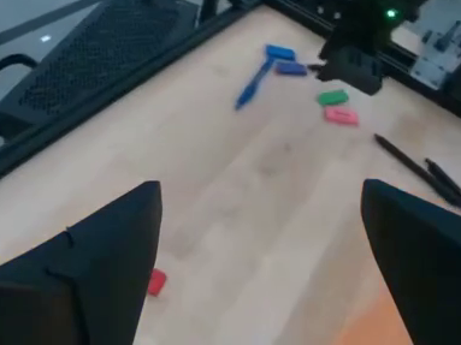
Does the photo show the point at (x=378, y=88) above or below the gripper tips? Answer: Above.
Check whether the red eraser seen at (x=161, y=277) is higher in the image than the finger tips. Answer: No.
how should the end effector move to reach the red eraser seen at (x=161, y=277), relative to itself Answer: 7.2 cm left, then 19.3 cm down, then 19.5 cm forward.
